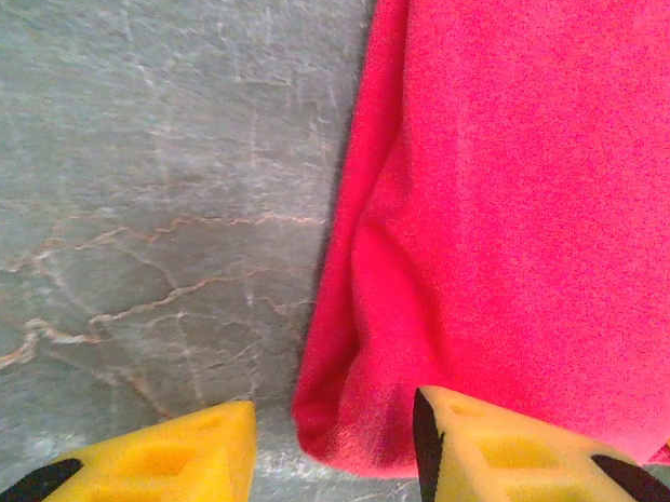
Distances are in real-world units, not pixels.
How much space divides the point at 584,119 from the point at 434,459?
0.102m

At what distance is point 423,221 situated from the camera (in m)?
0.107

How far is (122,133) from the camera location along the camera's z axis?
0.299 feet

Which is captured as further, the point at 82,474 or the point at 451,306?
the point at 451,306

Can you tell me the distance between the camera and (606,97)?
4.82 inches

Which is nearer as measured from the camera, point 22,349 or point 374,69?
point 22,349

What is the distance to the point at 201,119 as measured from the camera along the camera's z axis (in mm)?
96

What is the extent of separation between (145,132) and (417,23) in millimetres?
71

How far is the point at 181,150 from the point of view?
0.095 metres

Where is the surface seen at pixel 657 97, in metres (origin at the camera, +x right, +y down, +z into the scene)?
(0.096, -0.046, 0.127)

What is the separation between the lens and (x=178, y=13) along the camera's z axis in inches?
3.65

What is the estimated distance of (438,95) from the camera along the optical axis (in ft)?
0.350

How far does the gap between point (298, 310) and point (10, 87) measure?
0.077 meters

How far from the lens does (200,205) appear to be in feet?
0.320

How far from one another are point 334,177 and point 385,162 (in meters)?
0.014

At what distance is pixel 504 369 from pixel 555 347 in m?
0.017

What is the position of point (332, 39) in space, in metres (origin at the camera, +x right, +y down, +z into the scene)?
(-0.001, -0.052, 0.105)

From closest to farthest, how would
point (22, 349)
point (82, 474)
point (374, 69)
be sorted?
point (82, 474)
point (22, 349)
point (374, 69)

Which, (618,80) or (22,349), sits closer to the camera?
(22,349)

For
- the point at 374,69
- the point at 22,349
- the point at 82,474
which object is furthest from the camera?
the point at 374,69

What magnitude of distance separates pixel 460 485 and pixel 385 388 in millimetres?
40

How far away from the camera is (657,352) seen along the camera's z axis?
0.424 ft

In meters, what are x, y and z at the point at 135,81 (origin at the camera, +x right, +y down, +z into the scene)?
(-0.043, -0.037, 0.091)
